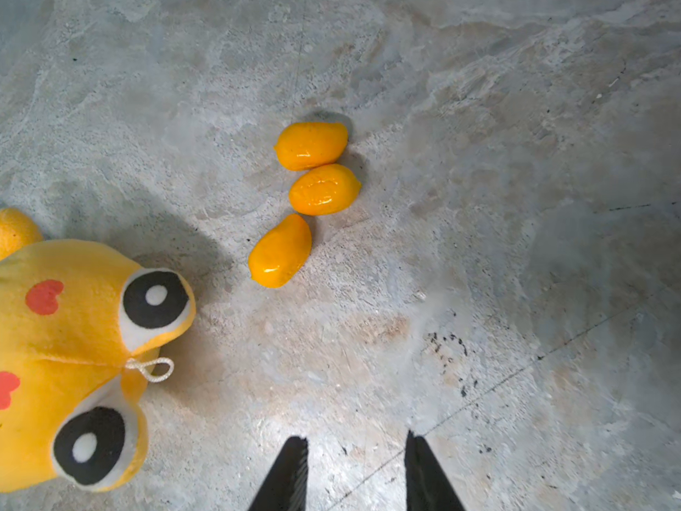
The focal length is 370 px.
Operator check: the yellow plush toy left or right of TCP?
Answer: Left
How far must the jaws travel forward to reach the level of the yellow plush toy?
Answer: Roughly 58mm
